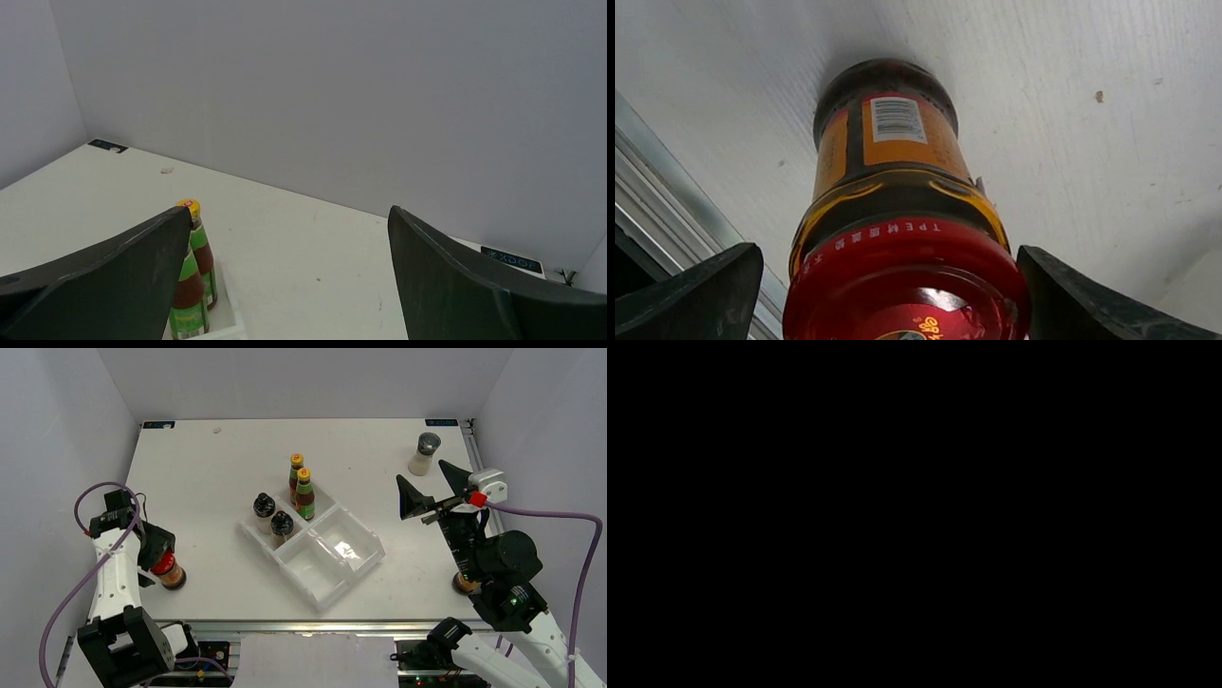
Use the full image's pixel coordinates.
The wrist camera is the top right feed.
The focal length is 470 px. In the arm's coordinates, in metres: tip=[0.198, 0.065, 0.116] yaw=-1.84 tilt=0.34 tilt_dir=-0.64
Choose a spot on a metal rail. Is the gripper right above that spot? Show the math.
Metal rail: at (637, 161)
Where the gripper would land: (886, 253)
Error right in the picture ~ -0.119 m
Error up in the picture ~ -0.018 m (measured in the arm's xy plane; from this camera angle, the point appears above the landing spot)
Picture right, in the arm's axes = (cos(yaw), sin(yaw)) = (cos(-1.84), sin(-1.84)) = (-0.266, -0.964)
Picture up, in the arm's axes = (-sin(yaw), cos(yaw)) = (0.964, -0.266)
Move = error right * picture right + error up * picture up = -0.119 * (-0.266, -0.964) + (-0.018) * (0.964, -0.266) = (0.014, 0.120) m
Target = tip + move = (0.198, 0.065) + (0.014, 0.120) = (0.212, 0.185) m
Distance to move = sqrt(0.014**2 + 0.120**2) = 0.121 m
Lined up (within 0.02 m)? 0.121 >= 0.02, so no
